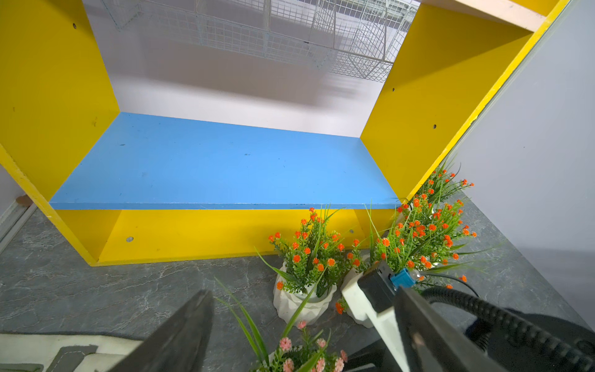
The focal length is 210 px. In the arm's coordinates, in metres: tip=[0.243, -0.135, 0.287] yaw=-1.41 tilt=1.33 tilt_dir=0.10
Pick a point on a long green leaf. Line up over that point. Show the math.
Long green leaf: pixel (226, 290)
Spot straight below the gripper: (260, 367)
Offset right in the image ≈ -0.054 m
Offset up in the image ≈ 0.114 m
Image right, in the arm's axes = (cos(yaw), sin(yaw)) = (cos(-1.41), sin(-1.41)) = (0.160, -0.987)
Image up, in the arm's axes = (-sin(yaw), cos(yaw)) = (0.987, 0.160)
Move = offset right × image right + offset up × image up = -0.054 × (0.160, -0.987) + 0.114 × (0.987, 0.160) = (0.104, 0.072) m
New position = tip + move = (0.243, -0.135) + (0.104, 0.072) = (0.347, -0.063) m
Length of the move = √(0.104² + 0.072²) = 0.126 m
Lined up before moving (within 0.02 m)? 0.126 ≥ 0.02, so no
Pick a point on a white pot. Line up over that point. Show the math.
White pot: pixel (286, 301)
Spot straight below the gripper: (260, 367)
Offset right in the image ≈ 0.036 m
Offset up in the image ≈ 0.083 m
Image right, in the arm's axes = (cos(yaw), sin(yaw)) = (cos(-1.41), sin(-1.41)) = (0.160, -0.987)
Image up, in the arm's axes = (-sin(yaw), cos(yaw)) = (0.987, 0.160)
Move = offset right × image right + offset up × image up = 0.036 × (0.160, -0.987) + 0.083 × (0.987, 0.160) = (0.088, -0.022) m
New position = tip + move = (0.243, -0.135) + (0.088, -0.022) = (0.331, -0.157) m
Length of the move = √(0.088² + (-0.022)²) = 0.091 m
Lined up before moving (within 0.02 m)? 0.091 ≥ 0.02, so no
